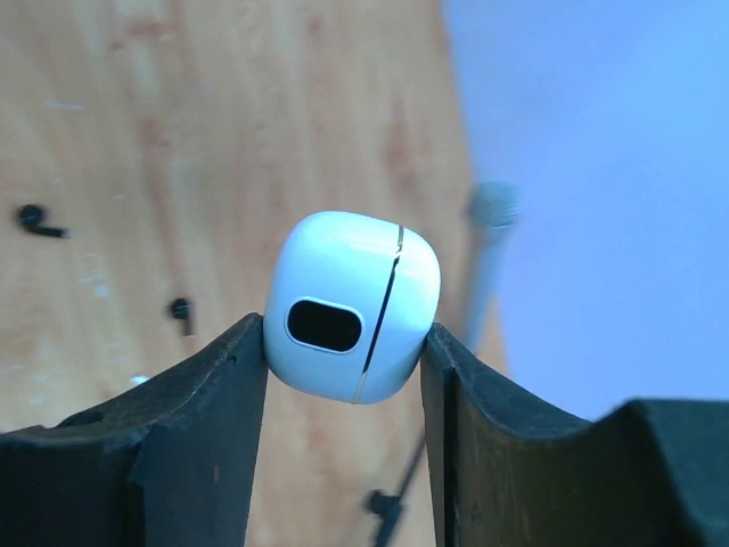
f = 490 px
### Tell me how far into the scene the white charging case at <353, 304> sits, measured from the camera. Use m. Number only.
0.119

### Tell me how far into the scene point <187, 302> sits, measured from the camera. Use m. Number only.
0.382

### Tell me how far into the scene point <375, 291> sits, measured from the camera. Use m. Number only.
0.119

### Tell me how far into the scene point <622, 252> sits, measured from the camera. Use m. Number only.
0.562

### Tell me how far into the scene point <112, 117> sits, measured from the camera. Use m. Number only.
0.360

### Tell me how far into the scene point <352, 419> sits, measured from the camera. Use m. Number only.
0.488

